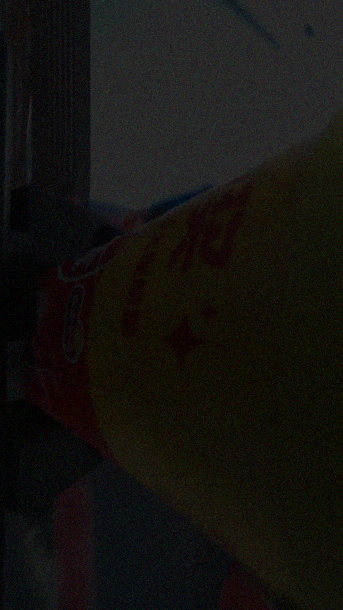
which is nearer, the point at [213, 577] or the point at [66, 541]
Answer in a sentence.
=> Comparing the point at [213, 577] and the point at [66, 541], the smaller distance from the camera belongs to the point at [66, 541].
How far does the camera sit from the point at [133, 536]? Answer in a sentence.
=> As far as I can tell, the point at [133, 536] is 34.8cm from the camera.
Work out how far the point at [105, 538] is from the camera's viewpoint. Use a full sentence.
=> The distance between the camera and the point at [105, 538] comes out to 32.1cm.
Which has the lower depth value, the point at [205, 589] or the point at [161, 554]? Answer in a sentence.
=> Weighing the point at [205, 589] against the point at [161, 554] for camera distance, the nearer is the point at [161, 554].
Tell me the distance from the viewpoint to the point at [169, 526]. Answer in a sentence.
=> The distance between the lens and the point at [169, 526] is 38.6cm.
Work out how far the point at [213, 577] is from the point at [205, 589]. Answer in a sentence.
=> The distance from the point at [213, 577] to the point at [205, 589] is 1.9cm.
